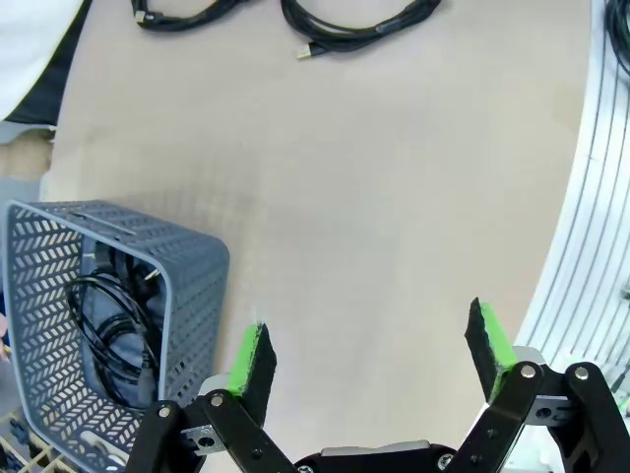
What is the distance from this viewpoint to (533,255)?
0.303 meters

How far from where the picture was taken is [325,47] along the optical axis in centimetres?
29.4

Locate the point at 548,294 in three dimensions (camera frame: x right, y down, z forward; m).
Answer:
(0.337, 0.075, 0.438)

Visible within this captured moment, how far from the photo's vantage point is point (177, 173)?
0.348 meters

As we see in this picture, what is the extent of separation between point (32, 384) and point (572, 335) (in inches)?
29.97

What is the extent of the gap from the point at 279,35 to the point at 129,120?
0.190m

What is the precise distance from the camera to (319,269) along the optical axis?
34.0 cm

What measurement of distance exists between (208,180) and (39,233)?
0.664 feet

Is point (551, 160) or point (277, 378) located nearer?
point (551, 160)

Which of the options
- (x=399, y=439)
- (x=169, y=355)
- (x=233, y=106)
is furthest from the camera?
(x=399, y=439)

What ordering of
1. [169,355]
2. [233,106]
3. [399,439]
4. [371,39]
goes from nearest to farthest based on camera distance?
[169,355]
[371,39]
[233,106]
[399,439]

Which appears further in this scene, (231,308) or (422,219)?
(231,308)

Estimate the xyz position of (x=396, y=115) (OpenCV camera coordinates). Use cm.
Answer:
(7.2, -11.4, 30.4)

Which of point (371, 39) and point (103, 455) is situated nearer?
point (371, 39)

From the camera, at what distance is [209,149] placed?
0.338m

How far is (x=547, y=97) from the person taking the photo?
0.274m

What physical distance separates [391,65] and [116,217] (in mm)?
301

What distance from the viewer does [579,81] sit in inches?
10.36

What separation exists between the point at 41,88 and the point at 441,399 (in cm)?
64.3

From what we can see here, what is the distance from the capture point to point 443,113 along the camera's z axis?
0.971 ft

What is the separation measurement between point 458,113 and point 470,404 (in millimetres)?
301

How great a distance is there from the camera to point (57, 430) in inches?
12.93

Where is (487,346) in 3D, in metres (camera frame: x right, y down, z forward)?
(0.058, 0.035, 0.107)
